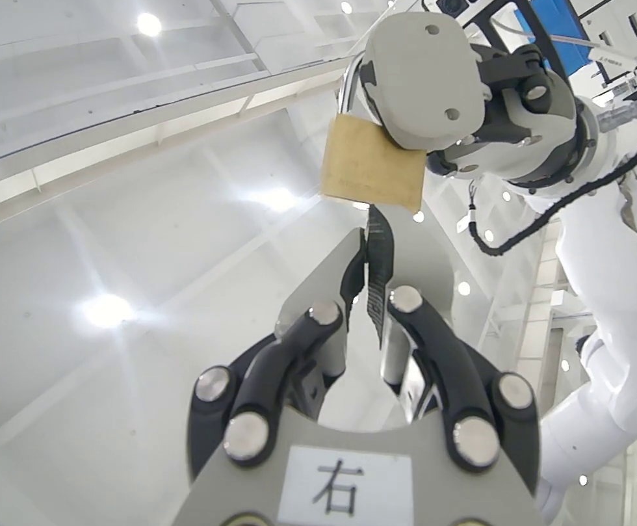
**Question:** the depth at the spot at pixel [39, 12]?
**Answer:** Depth: 242.9 cm.

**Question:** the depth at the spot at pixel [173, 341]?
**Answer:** Depth: 284.5 cm.

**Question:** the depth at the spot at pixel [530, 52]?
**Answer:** Depth: 11.7 cm.

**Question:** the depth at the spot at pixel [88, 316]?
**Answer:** Depth: 255.1 cm.

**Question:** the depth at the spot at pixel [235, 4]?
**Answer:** Depth: 368.8 cm.

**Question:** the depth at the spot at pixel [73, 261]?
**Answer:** Depth: 252.4 cm.

